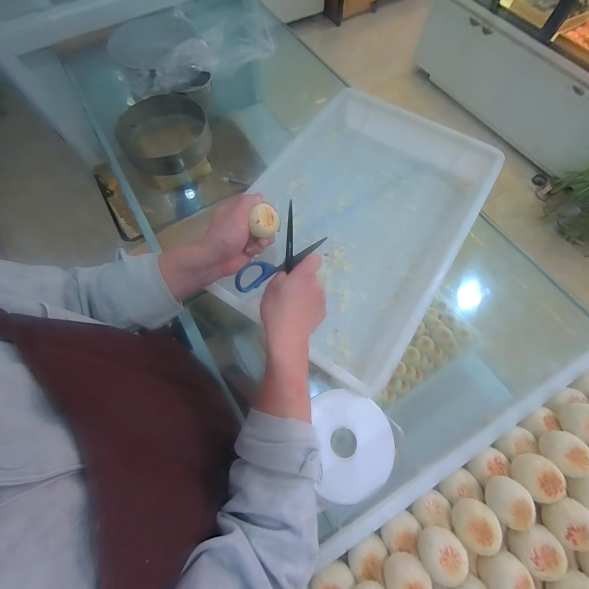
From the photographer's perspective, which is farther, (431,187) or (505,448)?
(431,187)

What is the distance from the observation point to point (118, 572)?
154 mm

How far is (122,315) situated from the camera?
0.35 meters

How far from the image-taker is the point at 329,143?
0.57 meters

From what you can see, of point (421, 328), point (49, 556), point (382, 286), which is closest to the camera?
point (49, 556)

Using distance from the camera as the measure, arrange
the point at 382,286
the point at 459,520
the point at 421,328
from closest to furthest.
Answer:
the point at 459,520 → the point at 382,286 → the point at 421,328

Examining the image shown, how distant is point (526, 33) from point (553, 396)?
89.96 inches

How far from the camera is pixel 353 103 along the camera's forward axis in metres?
0.59

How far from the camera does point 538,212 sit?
1772mm

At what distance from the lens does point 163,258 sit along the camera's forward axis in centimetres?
34.6

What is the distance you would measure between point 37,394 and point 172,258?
0.19 m

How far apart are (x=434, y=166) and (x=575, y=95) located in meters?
1.82

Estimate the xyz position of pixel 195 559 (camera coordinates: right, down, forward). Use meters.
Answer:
(-0.081, 0.216, 0.215)

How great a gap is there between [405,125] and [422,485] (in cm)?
68.8

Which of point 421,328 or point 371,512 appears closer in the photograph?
point 371,512

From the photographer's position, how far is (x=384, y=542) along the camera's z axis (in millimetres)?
310

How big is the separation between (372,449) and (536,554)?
186mm

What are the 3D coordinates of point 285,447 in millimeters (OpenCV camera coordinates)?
(-9, 158, 271)

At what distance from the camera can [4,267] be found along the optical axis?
0.903 ft

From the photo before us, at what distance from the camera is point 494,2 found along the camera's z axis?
5.232 feet

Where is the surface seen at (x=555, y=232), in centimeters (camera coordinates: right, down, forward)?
(166.3, -39.7, 167.5)

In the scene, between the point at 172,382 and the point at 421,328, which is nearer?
the point at 172,382

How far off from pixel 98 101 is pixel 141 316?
851mm
